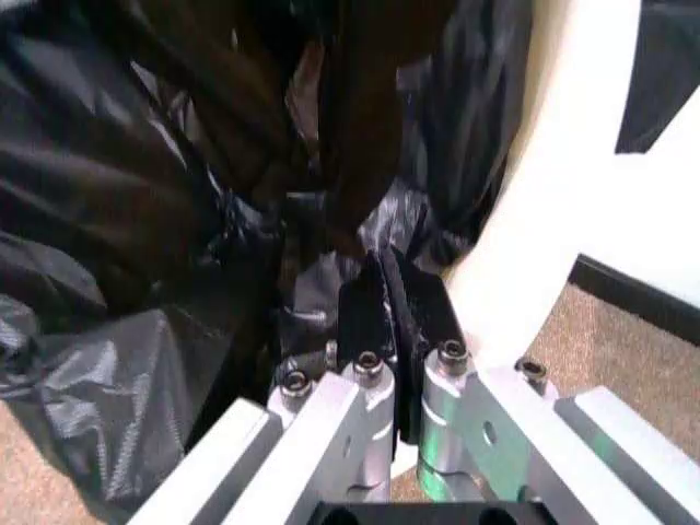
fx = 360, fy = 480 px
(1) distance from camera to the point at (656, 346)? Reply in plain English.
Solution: 0.538 metres from the camera.
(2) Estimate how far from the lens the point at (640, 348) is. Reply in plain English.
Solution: 0.536 metres or so.
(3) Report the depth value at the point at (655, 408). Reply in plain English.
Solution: 0.499 metres from the camera.
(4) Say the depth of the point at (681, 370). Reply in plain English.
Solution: 0.524 metres, roughly.
